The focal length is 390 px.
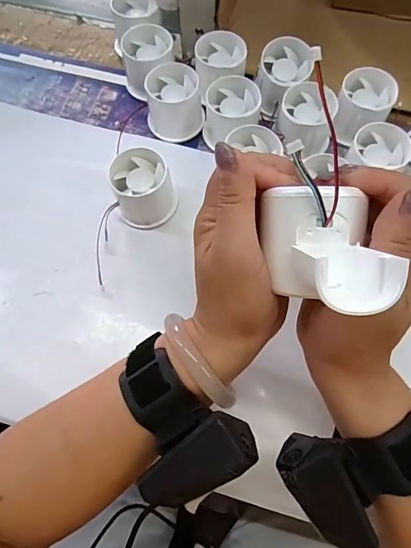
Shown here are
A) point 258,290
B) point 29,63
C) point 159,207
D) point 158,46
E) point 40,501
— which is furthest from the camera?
point 29,63

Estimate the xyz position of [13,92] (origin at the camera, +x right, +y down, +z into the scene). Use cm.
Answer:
(-21.1, -19.9, 42.9)

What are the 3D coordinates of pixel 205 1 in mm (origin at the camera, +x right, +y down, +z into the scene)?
(0, -264, 379)

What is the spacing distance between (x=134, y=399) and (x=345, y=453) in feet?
0.42

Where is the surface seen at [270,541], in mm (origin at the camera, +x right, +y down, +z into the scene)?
(73, 302, 441)

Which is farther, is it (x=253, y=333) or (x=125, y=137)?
(x=125, y=137)

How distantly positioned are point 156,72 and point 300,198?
25.6 cm

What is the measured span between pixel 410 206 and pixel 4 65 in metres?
0.47

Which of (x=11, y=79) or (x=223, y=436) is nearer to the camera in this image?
(x=223, y=436)

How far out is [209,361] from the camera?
0.746 feet

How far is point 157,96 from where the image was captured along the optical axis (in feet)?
1.23

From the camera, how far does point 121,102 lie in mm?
422

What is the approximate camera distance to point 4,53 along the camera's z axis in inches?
17.92

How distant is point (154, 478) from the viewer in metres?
0.23

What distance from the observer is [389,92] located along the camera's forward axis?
0.37 meters

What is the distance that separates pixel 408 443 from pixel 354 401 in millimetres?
35

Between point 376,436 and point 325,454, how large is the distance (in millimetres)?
31

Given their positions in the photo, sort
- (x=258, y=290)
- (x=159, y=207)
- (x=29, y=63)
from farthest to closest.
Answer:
(x=29, y=63), (x=159, y=207), (x=258, y=290)

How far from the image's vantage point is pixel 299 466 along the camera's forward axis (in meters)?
0.21

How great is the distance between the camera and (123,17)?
1.362 feet

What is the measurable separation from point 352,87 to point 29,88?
343 millimetres

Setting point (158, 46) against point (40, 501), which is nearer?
point (40, 501)

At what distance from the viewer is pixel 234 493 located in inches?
11.96
